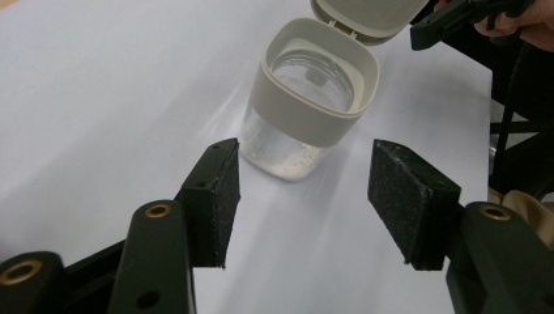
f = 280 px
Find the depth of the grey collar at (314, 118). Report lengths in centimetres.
16.7 centimetres
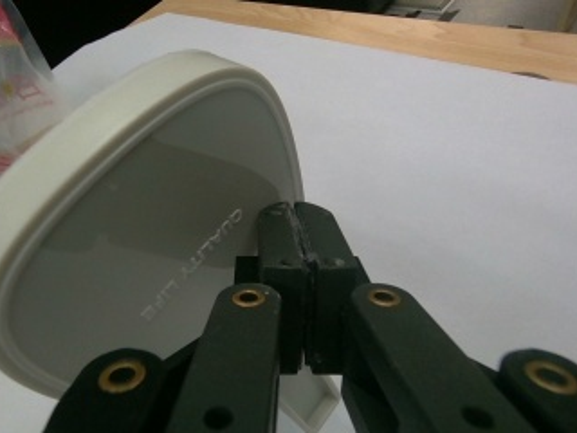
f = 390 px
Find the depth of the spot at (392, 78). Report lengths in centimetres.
33.5 centimetres
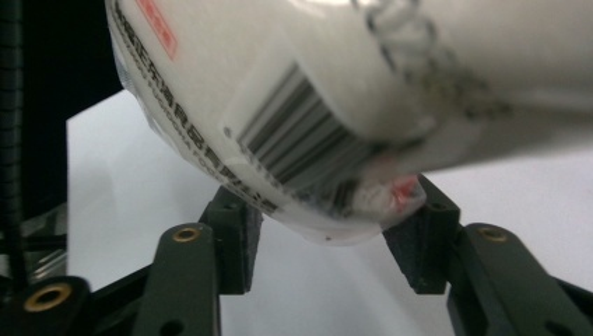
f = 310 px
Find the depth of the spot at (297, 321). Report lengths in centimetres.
14.2 centimetres
